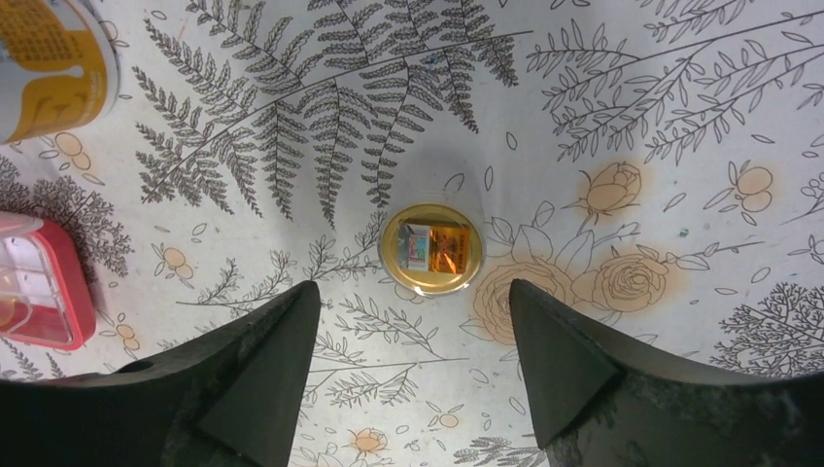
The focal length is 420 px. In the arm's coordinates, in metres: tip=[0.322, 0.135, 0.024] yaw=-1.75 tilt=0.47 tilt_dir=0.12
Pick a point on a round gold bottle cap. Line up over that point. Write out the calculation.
Round gold bottle cap: pixel (430, 238)
Where the gripper would land: (416, 278)
Error right in the image ≈ 0.005 m
Error up in the image ≈ 0.016 m
Image right, in the arm's axes = (cos(yaw), sin(yaw)) = (cos(-1.75), sin(-1.75)) = (-0.178, -0.984)
Image up, in the arm's axes = (-sin(yaw), cos(yaw)) = (0.984, -0.178)
Move = error right × image right + error up × image up = 0.005 × (-0.178, -0.984) + 0.016 × (0.984, -0.178) = (0.015, -0.008) m
New position = tip + move = (0.322, 0.135) + (0.015, -0.008) = (0.337, 0.127) m
Length of the move = √(0.015² + (-0.008)²) = 0.017 m
Lined up before moving (within 0.02 m)? 0.017 < 0.02, so yes
